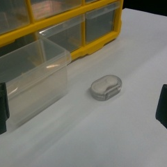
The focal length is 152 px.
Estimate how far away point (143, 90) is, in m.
0.292
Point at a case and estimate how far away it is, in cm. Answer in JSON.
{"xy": [106, 87], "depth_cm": 28.0}
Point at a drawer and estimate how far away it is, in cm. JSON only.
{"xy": [25, 74], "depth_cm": 18.8}
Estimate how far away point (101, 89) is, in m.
0.277
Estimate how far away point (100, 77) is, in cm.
32.9
